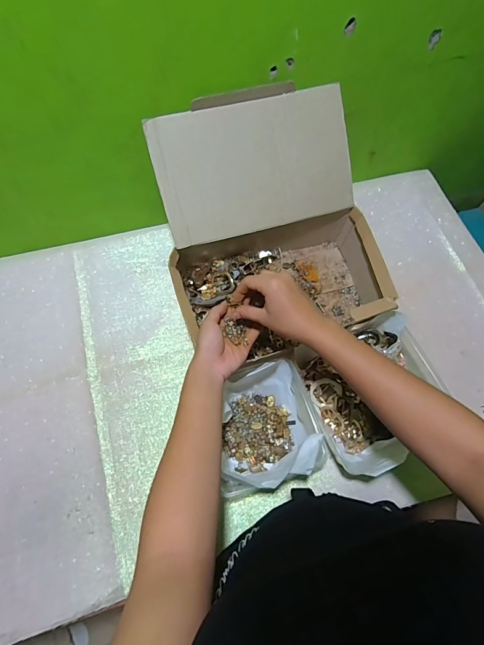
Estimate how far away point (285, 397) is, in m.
0.472
